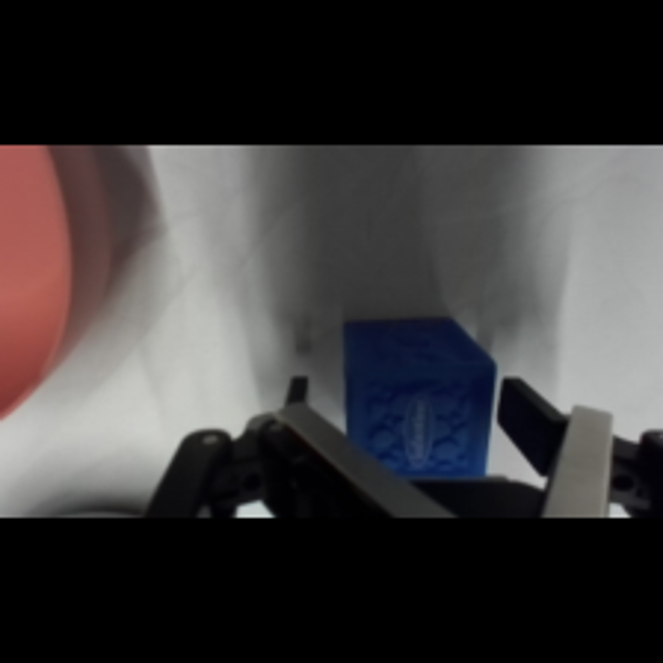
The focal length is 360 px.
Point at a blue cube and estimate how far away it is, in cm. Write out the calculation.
Location: (415, 398)
Edges: (347, 398), (492, 398)
Size in the image = 492 - 347 = 145 px
Real size ≈ 5.2 cm
Depth = focal length * real size / size in the image = 360 * 5.2 / 145 = 12.9 cm
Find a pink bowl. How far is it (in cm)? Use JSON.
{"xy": [31, 282], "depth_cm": 16.5}
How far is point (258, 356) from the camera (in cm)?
17.3
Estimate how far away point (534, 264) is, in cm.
15.6
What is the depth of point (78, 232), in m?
0.107
